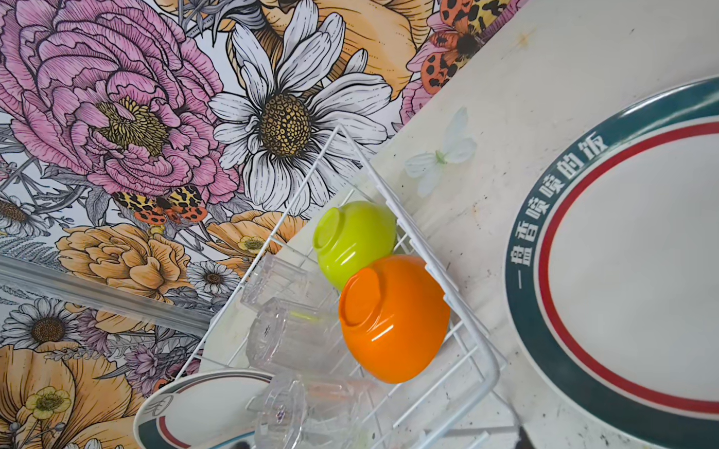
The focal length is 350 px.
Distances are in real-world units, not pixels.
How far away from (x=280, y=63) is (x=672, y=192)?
0.449 metres

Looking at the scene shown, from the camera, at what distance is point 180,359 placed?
2.927ft

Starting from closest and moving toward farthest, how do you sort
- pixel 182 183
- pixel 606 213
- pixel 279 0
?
1. pixel 606 213
2. pixel 279 0
3. pixel 182 183

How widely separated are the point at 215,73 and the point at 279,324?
348 millimetres

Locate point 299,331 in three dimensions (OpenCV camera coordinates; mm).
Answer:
(-58, 99, 333)

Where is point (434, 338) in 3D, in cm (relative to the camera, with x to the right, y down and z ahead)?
(6.1, 8.8, 27.0)

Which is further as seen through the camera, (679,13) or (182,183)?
(182,183)

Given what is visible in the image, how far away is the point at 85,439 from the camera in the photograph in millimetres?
699

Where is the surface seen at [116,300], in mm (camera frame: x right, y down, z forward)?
(-581, 175, 856)

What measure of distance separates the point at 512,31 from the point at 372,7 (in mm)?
168

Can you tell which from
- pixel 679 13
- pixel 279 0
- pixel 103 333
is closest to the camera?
pixel 679 13

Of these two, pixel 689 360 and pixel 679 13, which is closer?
pixel 689 360

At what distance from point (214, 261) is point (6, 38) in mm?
442

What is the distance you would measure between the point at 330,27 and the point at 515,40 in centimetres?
22.3

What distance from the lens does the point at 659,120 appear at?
221 mm

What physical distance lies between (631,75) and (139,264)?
896 millimetres

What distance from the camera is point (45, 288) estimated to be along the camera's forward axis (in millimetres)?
790

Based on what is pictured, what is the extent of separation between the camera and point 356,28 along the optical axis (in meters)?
0.462

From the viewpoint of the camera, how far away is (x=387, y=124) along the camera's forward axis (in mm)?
554

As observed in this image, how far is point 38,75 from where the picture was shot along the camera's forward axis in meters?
0.508

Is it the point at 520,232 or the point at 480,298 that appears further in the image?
the point at 480,298

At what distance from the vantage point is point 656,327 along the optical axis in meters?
0.183

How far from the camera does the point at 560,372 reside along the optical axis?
19.8 cm
